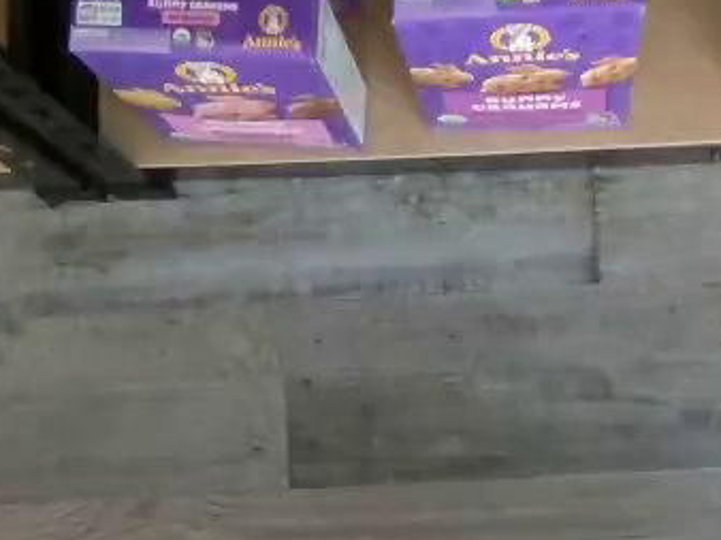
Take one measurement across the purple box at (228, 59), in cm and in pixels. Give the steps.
Real size ≈ 17.9 cm
Edge pixels: (72, 52), (358, 66)
Size in pixels = √((358 - 72)² + (66 - 52)²) = 286 px
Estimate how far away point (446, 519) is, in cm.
95.4
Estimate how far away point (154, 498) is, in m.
0.97
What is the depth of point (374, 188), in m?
0.98
